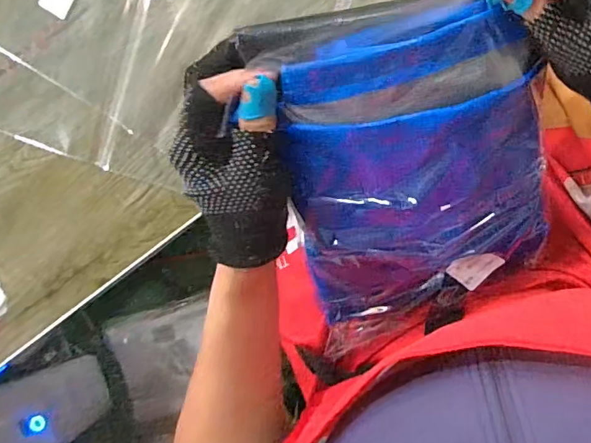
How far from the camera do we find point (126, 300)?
1.031 m

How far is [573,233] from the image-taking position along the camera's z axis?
0.398 metres

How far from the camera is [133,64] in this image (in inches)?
18.40

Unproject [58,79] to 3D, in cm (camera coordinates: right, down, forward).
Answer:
(-21.0, -13.6, 48.9)

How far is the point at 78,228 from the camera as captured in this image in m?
0.503

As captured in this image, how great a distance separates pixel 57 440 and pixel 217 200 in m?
0.892

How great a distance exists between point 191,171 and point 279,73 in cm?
7.9

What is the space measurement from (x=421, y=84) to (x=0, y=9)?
16.79 inches

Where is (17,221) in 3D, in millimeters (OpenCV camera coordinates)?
(-246, -7, 519)

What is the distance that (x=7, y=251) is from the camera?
52.6 centimetres

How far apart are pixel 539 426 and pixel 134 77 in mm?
423

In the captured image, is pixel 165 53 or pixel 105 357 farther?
pixel 105 357

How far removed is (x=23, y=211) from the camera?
0.516 metres

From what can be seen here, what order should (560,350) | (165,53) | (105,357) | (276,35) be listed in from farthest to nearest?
1. (105,357)
2. (165,53)
3. (276,35)
4. (560,350)

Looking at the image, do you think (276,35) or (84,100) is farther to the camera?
(84,100)

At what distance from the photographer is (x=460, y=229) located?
1.114ft

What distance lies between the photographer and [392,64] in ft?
0.867

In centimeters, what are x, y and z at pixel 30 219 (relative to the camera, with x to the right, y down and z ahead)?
(-23.5, -0.9, 51.6)

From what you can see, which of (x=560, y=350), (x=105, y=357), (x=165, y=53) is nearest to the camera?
(x=560, y=350)

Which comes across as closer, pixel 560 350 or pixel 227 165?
pixel 560 350

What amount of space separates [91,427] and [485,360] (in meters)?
0.971

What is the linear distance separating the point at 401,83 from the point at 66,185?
1.164 ft

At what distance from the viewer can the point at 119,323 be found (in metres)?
1.023
